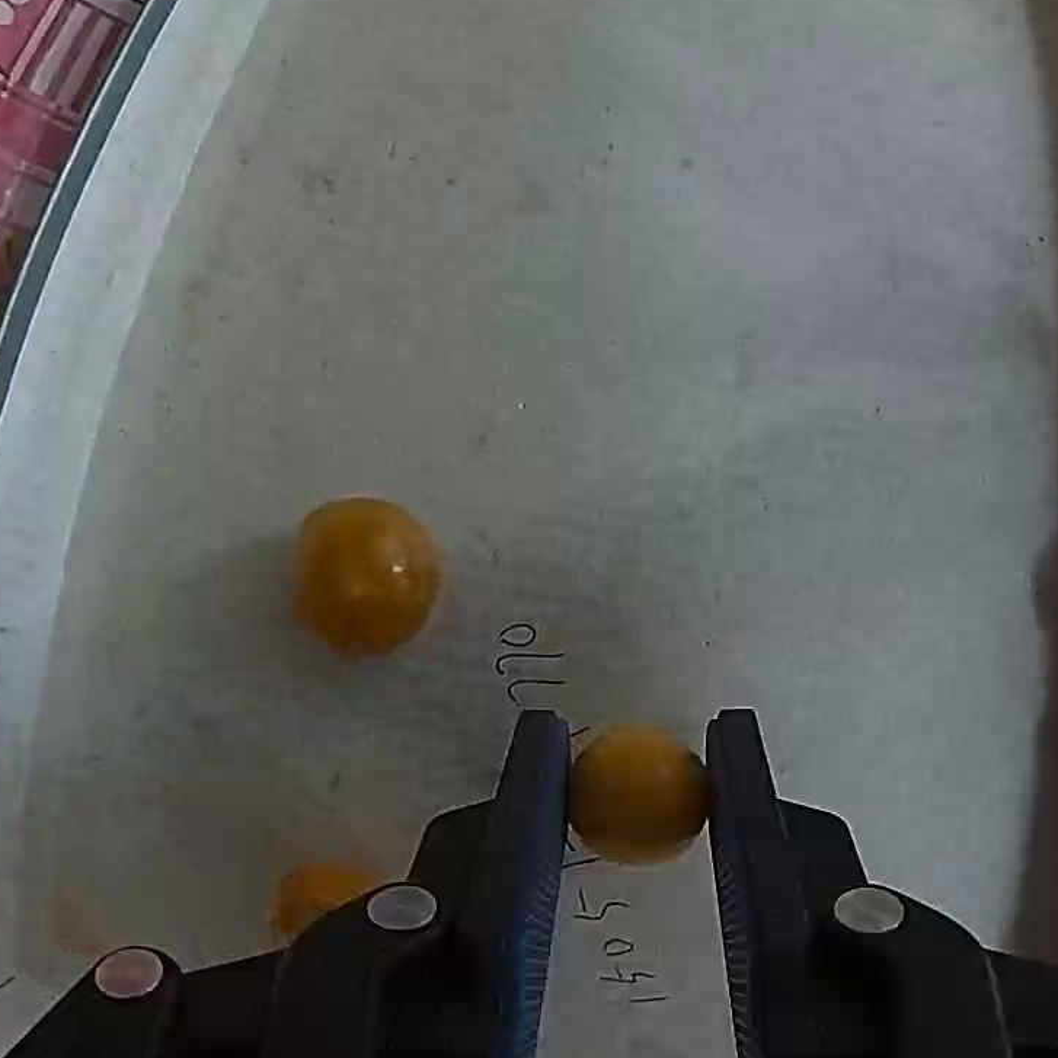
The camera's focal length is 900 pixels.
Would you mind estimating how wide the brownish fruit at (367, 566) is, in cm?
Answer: Something like 2.1 cm.
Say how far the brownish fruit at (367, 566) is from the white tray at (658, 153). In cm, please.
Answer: Best guess: 9.1 cm.
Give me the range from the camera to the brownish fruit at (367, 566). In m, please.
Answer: Somewhere near 0.117 m.
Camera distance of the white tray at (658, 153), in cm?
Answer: Roughly 15.5 cm from the viewpoint.
